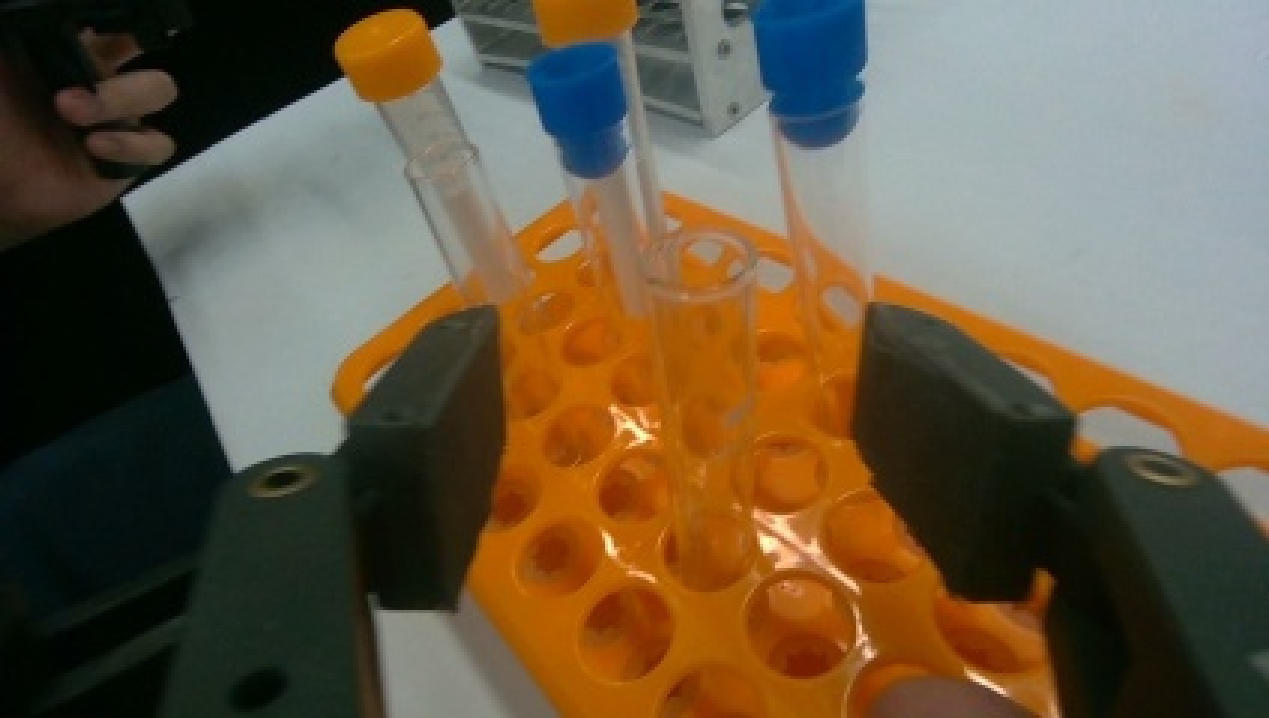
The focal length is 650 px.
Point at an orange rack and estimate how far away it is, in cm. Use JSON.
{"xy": [839, 620], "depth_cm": 11.7}
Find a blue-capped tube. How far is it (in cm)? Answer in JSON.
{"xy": [809, 31], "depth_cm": 8.8}
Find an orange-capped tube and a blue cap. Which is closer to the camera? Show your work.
Orange-capped tube: at (384, 49), depth: about 13.7 cm
Blue cap: at (576, 76), depth: about 10.6 cm
Depths: 10.6 < 13.7
Answer: blue cap
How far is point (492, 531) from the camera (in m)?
0.148
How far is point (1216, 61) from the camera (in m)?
0.263
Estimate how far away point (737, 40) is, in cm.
30.7
